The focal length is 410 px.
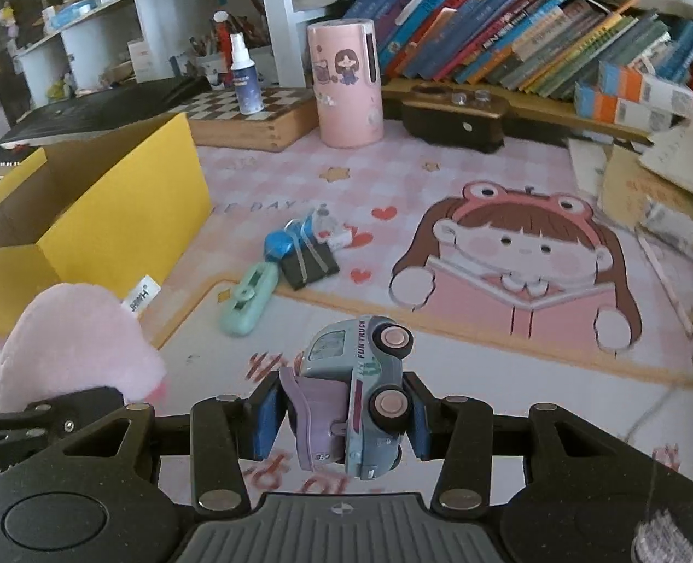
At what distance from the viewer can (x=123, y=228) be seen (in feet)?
0.94

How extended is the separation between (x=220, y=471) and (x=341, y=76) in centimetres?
46.5

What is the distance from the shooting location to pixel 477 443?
7.6cm

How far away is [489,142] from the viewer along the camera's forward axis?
456 mm

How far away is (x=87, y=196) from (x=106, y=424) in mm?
231

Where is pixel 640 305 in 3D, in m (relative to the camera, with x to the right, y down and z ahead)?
(0.236, 0.019, 0.266)

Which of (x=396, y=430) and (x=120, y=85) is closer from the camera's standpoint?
(x=396, y=430)

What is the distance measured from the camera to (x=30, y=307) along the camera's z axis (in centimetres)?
15.3

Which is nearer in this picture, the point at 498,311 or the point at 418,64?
the point at 498,311

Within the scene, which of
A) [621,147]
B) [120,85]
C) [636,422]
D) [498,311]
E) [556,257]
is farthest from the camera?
[120,85]

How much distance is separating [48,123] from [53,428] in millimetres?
1100

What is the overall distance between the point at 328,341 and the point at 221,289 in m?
0.21

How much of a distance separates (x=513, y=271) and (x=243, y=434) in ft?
0.89

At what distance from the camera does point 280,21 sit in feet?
1.75

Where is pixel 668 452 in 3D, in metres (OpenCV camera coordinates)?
(0.200, 0.106, 0.178)

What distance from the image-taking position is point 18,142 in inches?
33.17

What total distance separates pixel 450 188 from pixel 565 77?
0.975ft

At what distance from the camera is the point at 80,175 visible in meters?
0.41

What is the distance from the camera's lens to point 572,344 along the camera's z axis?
0.826 feet

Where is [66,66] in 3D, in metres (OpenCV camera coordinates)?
(-1.041, -0.808, 1.100)

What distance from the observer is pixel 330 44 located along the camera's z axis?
1.362ft

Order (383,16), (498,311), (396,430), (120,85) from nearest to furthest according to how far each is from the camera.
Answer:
(396,430) → (498,311) → (383,16) → (120,85)

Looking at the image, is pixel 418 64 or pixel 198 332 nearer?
pixel 198 332
